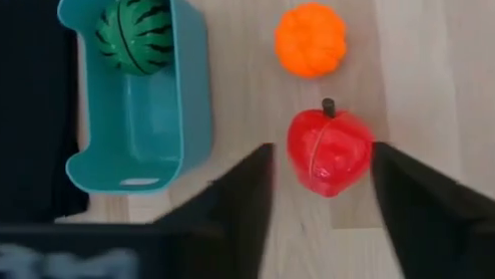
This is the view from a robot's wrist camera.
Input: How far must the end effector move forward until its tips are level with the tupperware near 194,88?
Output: Estimated 13.4 cm.
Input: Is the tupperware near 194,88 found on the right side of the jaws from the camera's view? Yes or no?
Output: no
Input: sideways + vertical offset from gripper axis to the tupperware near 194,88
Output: Move 8.3 cm to the left and 2.2 cm down.
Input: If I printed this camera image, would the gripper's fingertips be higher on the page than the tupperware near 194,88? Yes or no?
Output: No.
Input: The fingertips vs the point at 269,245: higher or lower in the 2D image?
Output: The fingertips are higher in the 2D image.
